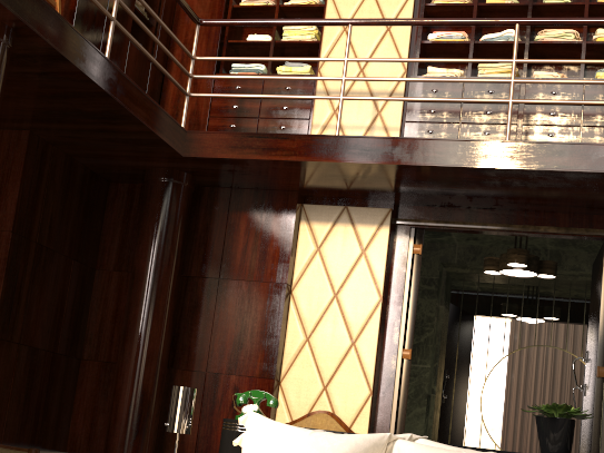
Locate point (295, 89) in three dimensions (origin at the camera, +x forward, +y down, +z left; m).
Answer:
(6.74, -0.93, 0.05)

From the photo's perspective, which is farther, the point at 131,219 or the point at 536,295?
the point at 536,295

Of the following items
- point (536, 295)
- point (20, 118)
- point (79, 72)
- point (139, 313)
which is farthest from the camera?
point (536, 295)

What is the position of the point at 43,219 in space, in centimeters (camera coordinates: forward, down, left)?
(596, -4, 156)

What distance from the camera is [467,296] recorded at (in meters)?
7.95

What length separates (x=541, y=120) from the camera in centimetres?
624

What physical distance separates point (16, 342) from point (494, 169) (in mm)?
2912

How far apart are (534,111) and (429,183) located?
3.12ft

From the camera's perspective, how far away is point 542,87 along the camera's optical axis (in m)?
6.29

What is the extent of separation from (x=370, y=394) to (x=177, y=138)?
6.39ft

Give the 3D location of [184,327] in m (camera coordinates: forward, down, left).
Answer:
(6.35, 0.66, 0.76)

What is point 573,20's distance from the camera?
5.53m

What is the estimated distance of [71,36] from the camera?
4.62m

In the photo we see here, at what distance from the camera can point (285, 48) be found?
23.1 ft

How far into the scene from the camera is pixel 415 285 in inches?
248

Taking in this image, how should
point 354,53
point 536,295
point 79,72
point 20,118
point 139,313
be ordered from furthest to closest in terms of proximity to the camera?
point 536,295 > point 354,53 > point 139,313 > point 20,118 > point 79,72

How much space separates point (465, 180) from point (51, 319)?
2.67 metres

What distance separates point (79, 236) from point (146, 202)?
0.53 meters

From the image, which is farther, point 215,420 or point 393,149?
point 215,420

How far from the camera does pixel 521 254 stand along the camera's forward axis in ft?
21.7

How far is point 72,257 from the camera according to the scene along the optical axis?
631 centimetres

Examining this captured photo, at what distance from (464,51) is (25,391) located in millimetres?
3606

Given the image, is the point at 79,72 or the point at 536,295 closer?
the point at 79,72
